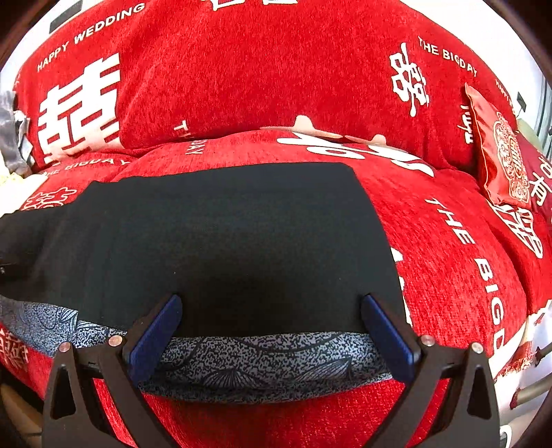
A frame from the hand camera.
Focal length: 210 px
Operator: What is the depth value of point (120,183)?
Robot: Around 18.3cm.
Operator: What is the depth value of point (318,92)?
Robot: Around 35.3cm.
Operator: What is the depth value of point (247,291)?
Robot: Around 11.4cm.
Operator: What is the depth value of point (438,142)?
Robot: Around 41.0cm.
